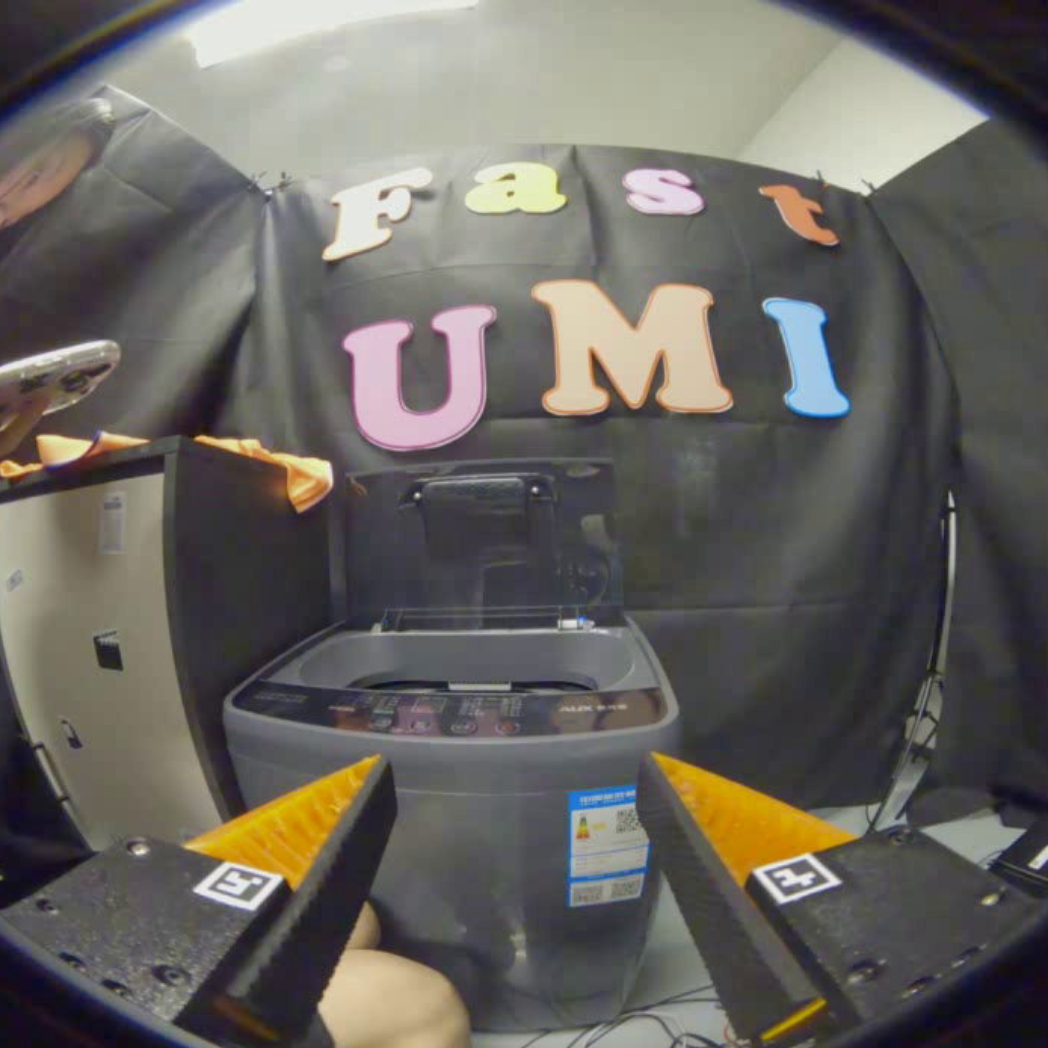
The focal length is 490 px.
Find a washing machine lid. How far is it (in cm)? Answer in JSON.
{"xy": [477, 548], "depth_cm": 59.4}
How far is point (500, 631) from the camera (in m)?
0.59
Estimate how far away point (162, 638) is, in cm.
32.5
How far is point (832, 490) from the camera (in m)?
0.79
